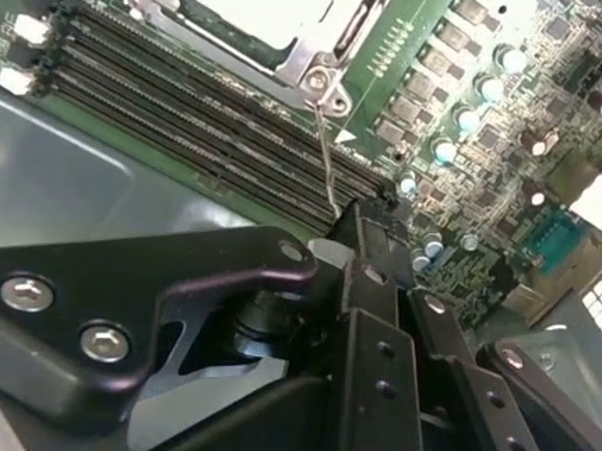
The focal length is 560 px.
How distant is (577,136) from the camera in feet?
0.730

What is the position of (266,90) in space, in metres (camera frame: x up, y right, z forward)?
(0.053, -0.013, 0.221)

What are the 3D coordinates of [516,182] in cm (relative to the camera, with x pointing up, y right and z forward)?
(1.9, 9.2, 23.3)

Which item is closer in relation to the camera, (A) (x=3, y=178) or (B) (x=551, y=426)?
(B) (x=551, y=426)

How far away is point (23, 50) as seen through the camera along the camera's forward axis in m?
0.204

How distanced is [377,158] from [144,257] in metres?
0.156

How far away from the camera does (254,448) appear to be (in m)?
0.071

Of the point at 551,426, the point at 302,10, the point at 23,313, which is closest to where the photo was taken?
the point at 23,313

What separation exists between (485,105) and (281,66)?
8.2 cm

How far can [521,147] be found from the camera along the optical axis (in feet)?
0.742

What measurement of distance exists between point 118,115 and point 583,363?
0.663 ft

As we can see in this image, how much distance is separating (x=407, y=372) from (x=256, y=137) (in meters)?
0.156

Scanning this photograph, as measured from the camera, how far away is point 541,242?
23.9 cm

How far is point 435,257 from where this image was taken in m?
0.249

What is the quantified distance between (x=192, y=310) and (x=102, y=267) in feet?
0.055

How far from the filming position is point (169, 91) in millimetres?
222

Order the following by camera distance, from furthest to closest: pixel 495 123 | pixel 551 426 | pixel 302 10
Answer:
pixel 495 123, pixel 302 10, pixel 551 426

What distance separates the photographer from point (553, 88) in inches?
8.46

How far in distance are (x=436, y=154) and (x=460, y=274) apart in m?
0.066

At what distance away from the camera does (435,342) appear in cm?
11.0

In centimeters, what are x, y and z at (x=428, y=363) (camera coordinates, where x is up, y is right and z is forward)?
(-2.7, 2.5, 10.5)

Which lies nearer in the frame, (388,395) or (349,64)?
(388,395)
